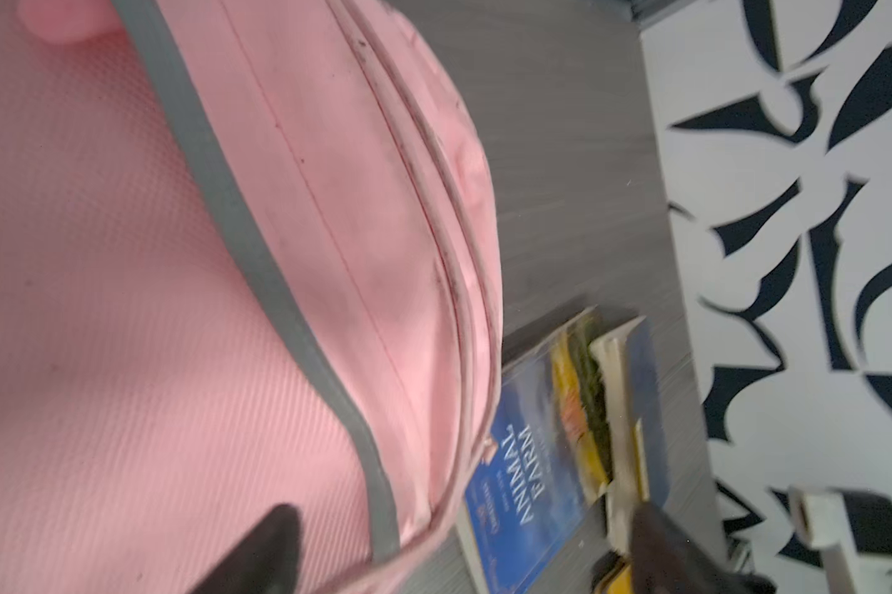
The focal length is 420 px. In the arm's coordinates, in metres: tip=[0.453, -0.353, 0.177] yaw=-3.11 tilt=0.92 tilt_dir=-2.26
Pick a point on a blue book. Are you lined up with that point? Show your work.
Blue book: at (526, 501)
Going straight down, the gripper lands at: (301, 467)
Gap right in the image ≈ 0.193 m
Gap up in the image ≈ -0.057 m
Image right, in the arm's axes = (cos(yaw), sin(yaw)) = (cos(-3.11), sin(-3.11)) = (-1.000, -0.032)
Image up, in the arm's axes = (-sin(yaw), cos(yaw)) = (0.032, -1.000)
Move = gap right × image right + gap up × image up = 0.193 × (-1.000, -0.032) + (-0.057) × (0.032, -1.000) = (-0.195, 0.051) m
Goal = tip + move = (0.453, -0.353) + (-0.195, 0.051) = (0.258, -0.302) m
Distance to move = √((-0.195)² + 0.051²) = 0.202 m
Lined up (within 0.02 m)? 0.202 ≥ 0.02, so no
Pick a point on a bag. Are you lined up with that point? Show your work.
Bag: at (176, 318)
Going straight down, the gripper lands at: (301, 467)
Gap right in the image ≈ -0.045 m
Gap up in the image ≈ 0.050 m
Image right, in the arm's axes = (cos(yaw), sin(yaw)) = (cos(-3.11), sin(-3.11)) = (-1.000, -0.032)
Image up, in the arm's axes = (-sin(yaw), cos(yaw)) = (0.032, -1.000)
Move = gap right × image right + gap up × image up = -0.045 × (-1.000, -0.032) + 0.050 × (0.032, -1.000) = (0.047, -0.049) m
Goal = tip + move = (0.453, -0.353) + (0.047, -0.049) = (0.500, -0.402) m
Distance to move = √(0.047² + (-0.049)²) = 0.068 m
Lined up (within 0.02 m)? 0.068 ≥ 0.02, so no
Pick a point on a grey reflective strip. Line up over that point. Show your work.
Grey reflective strip: at (171, 79)
Going straight down, the gripper lands at: (301, 467)
Gap right in the image ≈ -0.055 m
Gap up in the image ≈ 0.117 m
Image right, in the arm's axes = (cos(yaw), sin(yaw)) = (cos(-3.11), sin(-3.11)) = (-1.000, -0.032)
Image up, in the arm's axes = (-sin(yaw), cos(yaw)) = (0.032, -1.000)
Move = gap right × image right + gap up × image up = -0.055 × (-1.000, -0.032) + 0.117 × (0.032, -1.000) = (0.059, -0.115) m
Goal = tip + move = (0.453, -0.353) + (0.059, -0.115) = (0.512, -0.468) m
Distance to move = √(0.059² + (-0.115)²) = 0.129 m
Lined up before the move (within 0.02 m)? 0.129 ≥ 0.02, so no
